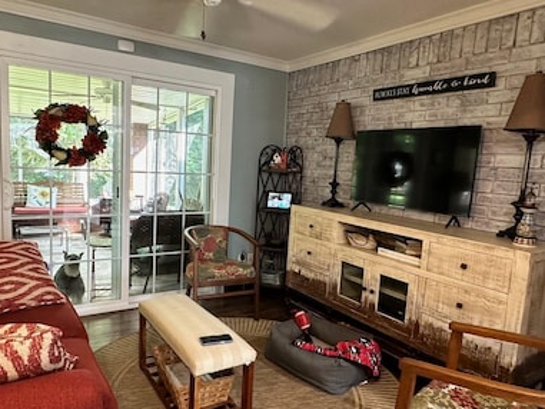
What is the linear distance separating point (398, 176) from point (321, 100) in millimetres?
1218

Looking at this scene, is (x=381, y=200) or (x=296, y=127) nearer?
(x=381, y=200)

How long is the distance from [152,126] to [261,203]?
1341 millimetres

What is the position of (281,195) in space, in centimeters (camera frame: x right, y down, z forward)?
(8, -10, 396)

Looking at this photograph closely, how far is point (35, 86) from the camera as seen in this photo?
114 inches

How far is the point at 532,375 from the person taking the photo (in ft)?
7.18

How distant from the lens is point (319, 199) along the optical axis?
3.85 metres

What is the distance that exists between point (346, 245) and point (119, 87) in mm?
2254

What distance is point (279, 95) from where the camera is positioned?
13.5 ft

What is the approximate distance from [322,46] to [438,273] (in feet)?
7.24

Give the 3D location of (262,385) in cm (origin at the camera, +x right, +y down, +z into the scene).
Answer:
(-7, 108, 231)

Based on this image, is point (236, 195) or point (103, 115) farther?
point (236, 195)

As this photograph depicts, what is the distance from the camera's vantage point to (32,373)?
1.07 m

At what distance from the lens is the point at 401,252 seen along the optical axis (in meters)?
2.67

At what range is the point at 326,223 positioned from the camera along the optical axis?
3.14 m

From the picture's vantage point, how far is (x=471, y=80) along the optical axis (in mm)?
2596

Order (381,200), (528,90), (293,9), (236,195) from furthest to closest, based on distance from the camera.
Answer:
(236,195) → (381,200) → (293,9) → (528,90)

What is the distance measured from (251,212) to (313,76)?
1498mm

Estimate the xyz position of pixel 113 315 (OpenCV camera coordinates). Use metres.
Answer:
(-1.34, 0.93, 3.22)

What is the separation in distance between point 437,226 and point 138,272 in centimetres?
253

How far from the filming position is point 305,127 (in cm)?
398

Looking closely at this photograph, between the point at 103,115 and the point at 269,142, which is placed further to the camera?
the point at 269,142

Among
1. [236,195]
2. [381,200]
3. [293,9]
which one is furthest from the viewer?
[236,195]
